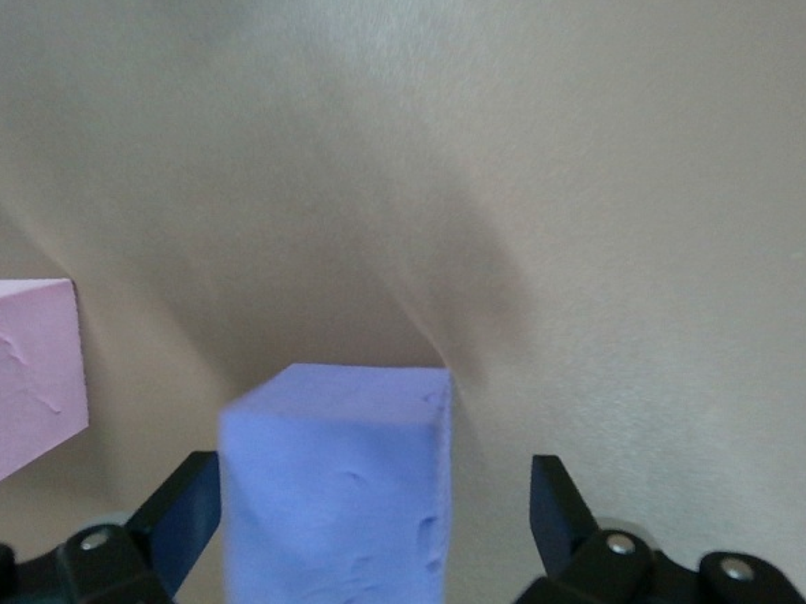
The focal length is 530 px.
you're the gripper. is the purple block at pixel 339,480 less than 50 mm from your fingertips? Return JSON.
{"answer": true}
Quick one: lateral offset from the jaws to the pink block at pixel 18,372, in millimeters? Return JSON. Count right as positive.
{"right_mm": -123}
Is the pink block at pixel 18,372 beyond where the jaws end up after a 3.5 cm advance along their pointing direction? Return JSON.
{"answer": false}
